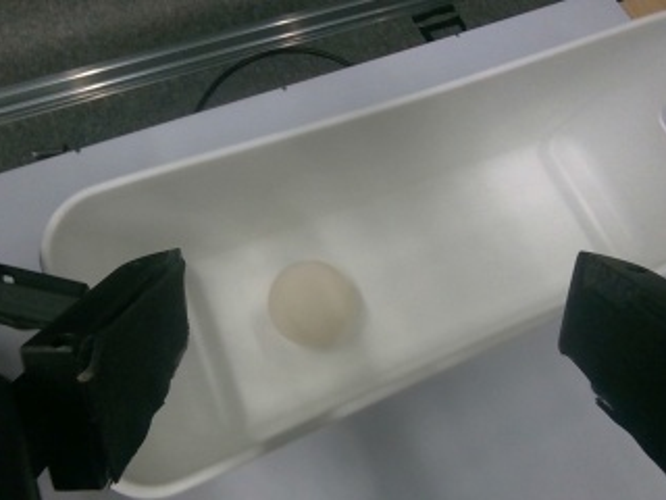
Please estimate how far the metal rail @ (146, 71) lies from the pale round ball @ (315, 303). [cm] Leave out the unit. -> 106.5
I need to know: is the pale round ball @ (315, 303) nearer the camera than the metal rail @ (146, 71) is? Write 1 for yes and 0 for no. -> 1
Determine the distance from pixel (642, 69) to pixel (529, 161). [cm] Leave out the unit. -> 7.1
